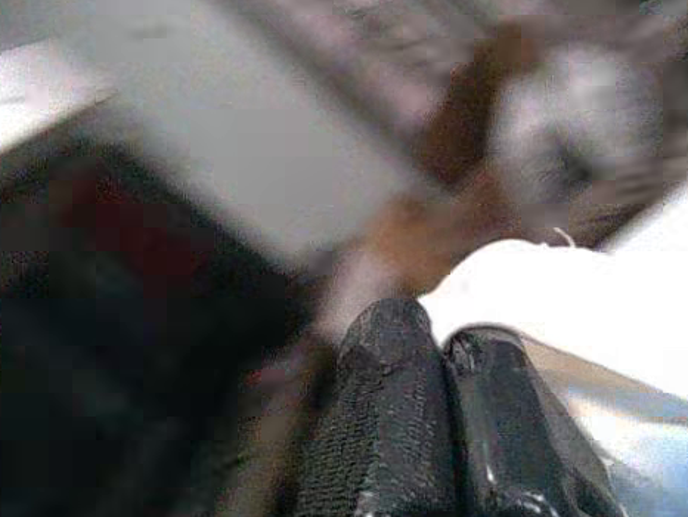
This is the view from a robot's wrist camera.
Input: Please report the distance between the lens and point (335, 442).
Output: Around 2.6 inches.
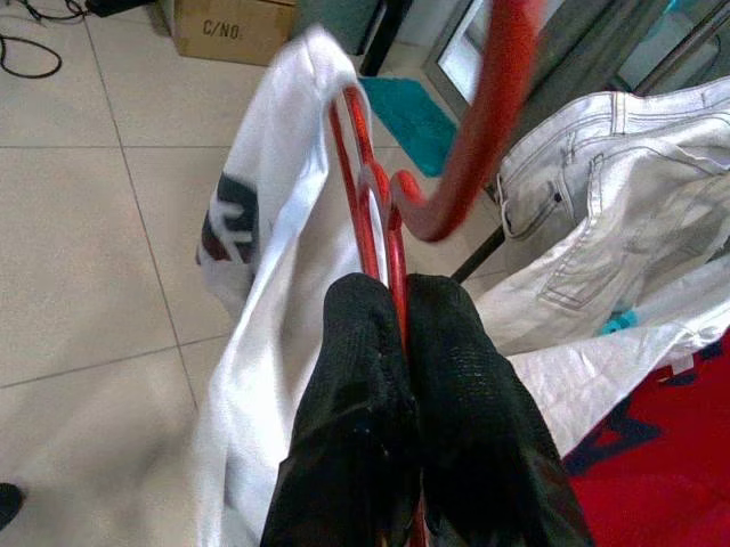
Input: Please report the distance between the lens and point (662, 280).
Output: Around 21.3 inches.
